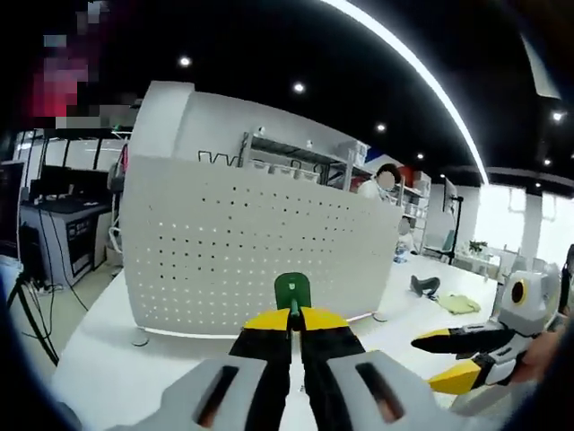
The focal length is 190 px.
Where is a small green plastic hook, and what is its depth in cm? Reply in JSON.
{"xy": [292, 293], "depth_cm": 12.0}
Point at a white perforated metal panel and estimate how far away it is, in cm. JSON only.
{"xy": [251, 242], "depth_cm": 35.4}
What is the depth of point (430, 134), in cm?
282.2
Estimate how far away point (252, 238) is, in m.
0.353
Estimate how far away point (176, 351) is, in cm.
26.5
